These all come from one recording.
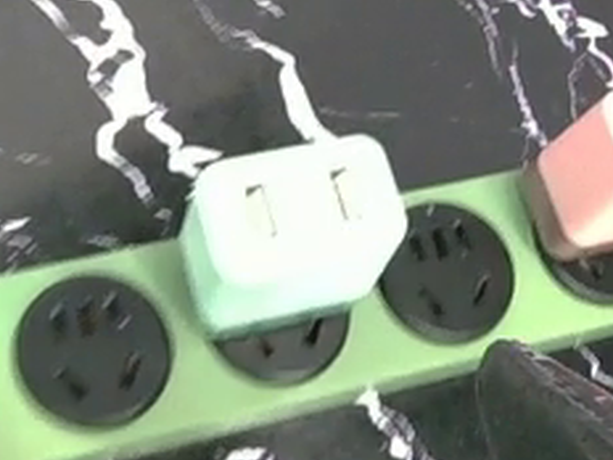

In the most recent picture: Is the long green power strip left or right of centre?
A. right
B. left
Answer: B.
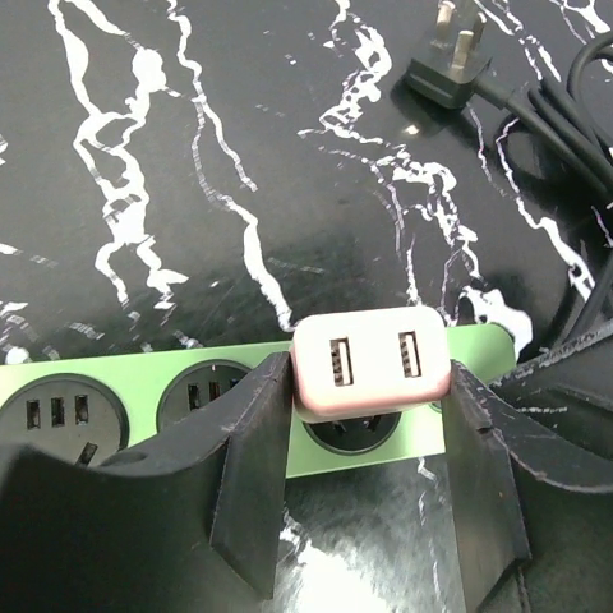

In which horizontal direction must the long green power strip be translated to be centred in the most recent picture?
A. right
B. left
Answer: A.
